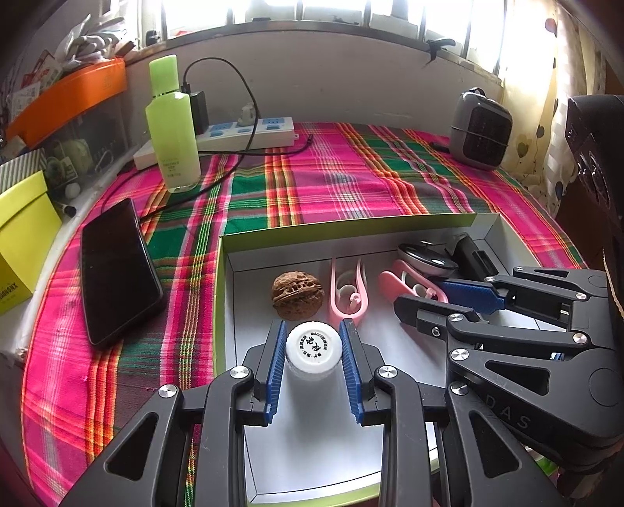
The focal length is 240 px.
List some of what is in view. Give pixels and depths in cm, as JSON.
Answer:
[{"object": "green bottle", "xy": [172, 125], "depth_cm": 17.9}, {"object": "power strip", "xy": [250, 135], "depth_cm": 28.6}, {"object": "shallow box", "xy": [296, 232], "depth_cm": 14.8}, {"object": "walnut", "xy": [298, 295], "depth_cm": 12.7}, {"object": "pink clip", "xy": [348, 291], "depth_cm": 14.0}, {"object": "phone", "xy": [117, 273], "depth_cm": 14.5}]

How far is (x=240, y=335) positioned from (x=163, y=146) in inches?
8.04

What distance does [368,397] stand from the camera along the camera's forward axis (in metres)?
0.072

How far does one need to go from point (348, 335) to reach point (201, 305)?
0.100 m

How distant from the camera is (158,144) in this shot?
187 mm

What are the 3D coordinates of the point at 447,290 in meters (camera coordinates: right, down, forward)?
(0.087, 0.016, 0.137)

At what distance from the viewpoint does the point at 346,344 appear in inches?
3.87

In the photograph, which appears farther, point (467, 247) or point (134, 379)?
point (467, 247)

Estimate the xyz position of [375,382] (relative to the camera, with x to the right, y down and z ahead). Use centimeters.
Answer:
(2.3, 4.1, 7.6)

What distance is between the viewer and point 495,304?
10.7 centimetres

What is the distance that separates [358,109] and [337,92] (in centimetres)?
6.2

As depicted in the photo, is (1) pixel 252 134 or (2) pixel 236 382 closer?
(2) pixel 236 382

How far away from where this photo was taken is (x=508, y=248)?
0.555ft

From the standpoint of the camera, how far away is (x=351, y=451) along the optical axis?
0.094 metres

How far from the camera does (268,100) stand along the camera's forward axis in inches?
15.96

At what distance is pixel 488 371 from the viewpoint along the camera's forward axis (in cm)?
5.8

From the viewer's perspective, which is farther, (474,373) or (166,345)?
(166,345)

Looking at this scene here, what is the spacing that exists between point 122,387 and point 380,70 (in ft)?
2.059
